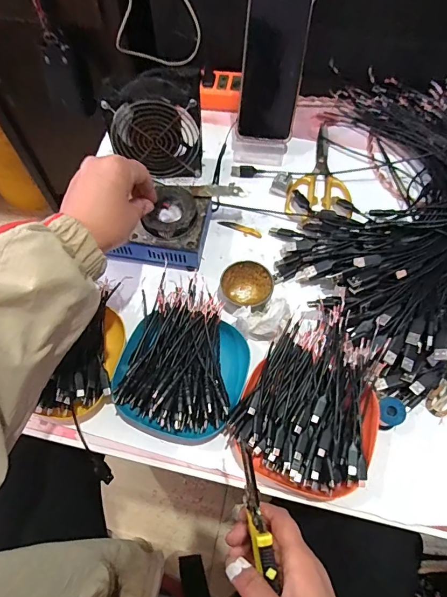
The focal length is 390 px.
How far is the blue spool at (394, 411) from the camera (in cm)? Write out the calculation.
Edge pixels: (388, 396), (388, 430)
True span: about 3.6 cm
Apparent span = 430 - 396 = 34 px
Depth = focal length * true span / apparent span = 390 * 3.6 / 34 = 41.3 cm
